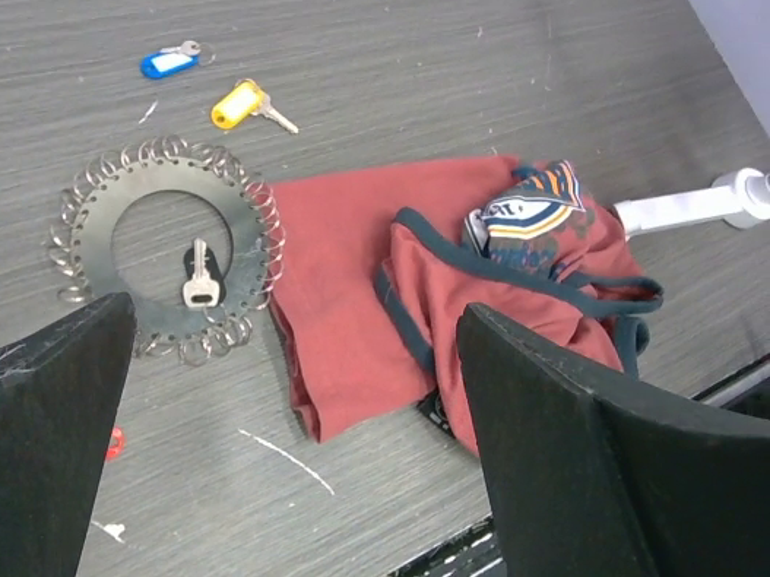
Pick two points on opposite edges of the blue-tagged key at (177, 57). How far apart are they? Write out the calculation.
True size: about 5.0 cm
Edge pixels: (142, 71), (200, 49)
Apparent size = sqrt((200 - 142)^2 + (71 - 49)^2) = 62 px
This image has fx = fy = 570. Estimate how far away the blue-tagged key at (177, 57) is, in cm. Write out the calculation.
Distance = focal length * true size / apparent size = 570 * 5.0 / 62 = 46.0 cm
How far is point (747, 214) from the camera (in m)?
0.57
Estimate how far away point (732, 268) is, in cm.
56.9
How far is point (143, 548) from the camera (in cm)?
34.9
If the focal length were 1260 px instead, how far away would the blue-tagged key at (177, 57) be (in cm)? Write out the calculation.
Distance = focal length * true size / apparent size = 1260 * 5.0 / 62 = 101.6 cm
